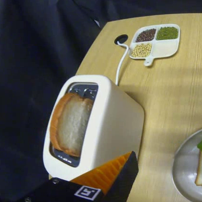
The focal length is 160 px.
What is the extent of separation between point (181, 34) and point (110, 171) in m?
0.508

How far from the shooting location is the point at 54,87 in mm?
954

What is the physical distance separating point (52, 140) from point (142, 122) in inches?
8.04

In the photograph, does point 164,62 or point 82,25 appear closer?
point 164,62

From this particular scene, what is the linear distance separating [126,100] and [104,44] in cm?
42.7

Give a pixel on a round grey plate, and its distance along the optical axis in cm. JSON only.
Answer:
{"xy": [186, 162], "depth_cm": 25.7}

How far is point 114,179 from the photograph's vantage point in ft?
0.338

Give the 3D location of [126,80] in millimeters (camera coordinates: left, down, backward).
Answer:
(-73, -66, -450)

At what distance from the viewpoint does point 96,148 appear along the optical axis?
8.00 inches

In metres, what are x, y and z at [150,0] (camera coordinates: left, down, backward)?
(-0.177, -0.562, -0.600)

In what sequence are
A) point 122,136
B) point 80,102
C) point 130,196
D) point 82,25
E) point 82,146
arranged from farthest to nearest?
point 82,25
point 130,196
point 122,136
point 80,102
point 82,146

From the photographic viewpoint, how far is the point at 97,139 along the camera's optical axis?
207 mm

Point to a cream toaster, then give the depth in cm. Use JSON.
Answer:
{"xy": [108, 124], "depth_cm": 22.7}

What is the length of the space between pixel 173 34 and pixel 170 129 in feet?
1.133

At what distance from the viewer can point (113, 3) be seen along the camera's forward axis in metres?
0.769

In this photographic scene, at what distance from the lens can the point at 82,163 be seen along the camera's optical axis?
0.202m

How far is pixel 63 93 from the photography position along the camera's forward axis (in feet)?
0.986

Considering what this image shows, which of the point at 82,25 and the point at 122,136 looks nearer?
the point at 122,136

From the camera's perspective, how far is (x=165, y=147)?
0.308 metres
